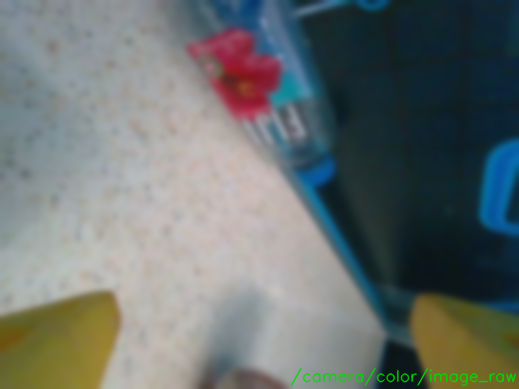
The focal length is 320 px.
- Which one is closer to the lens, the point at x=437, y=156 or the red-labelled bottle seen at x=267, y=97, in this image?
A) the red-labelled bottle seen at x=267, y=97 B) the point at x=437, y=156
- A
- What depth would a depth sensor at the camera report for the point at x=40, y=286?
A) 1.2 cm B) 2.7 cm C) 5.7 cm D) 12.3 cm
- D
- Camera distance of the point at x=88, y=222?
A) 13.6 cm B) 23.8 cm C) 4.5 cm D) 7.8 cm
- A
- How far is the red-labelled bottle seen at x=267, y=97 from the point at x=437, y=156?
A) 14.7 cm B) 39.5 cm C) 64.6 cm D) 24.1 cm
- A
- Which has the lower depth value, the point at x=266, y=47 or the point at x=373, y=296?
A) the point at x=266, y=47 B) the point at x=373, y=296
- A
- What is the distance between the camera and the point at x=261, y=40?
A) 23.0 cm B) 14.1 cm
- B
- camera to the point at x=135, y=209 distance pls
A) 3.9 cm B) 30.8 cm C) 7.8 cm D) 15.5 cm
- D
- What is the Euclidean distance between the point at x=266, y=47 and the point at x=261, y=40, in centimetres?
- 0.4 cm
